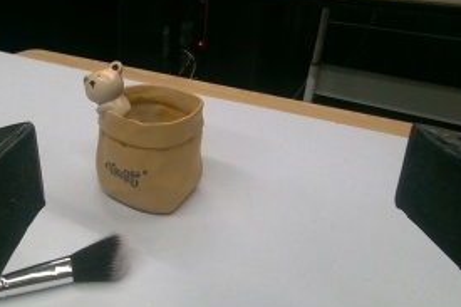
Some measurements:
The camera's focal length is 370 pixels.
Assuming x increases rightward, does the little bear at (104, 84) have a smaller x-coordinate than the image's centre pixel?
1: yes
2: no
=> 1
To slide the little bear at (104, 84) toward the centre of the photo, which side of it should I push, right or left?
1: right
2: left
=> 2
